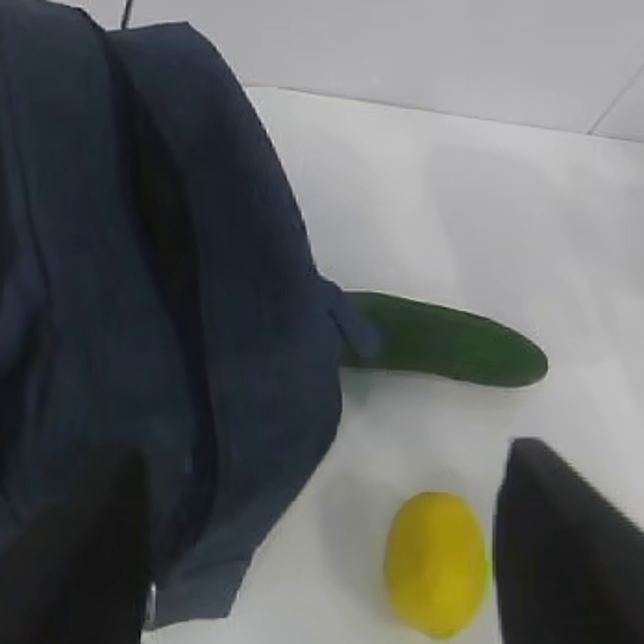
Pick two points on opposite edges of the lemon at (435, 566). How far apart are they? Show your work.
True span ≈ 6.5 cm
Endpoints: (435, 493), (435, 637)
Span in the image = 637 − 493 = 144 px
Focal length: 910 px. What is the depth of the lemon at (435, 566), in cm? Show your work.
Depth = focal length × true span / span in the image = 910 × 6.5 / 144 = 41.1 cm
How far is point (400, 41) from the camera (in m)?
0.651
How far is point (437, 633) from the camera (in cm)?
42.7
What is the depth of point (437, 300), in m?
0.575
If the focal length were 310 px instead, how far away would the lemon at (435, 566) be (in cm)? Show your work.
Depth = focal length × true span / span in the image = 310 × 6.5 / 144 = 14.0 cm
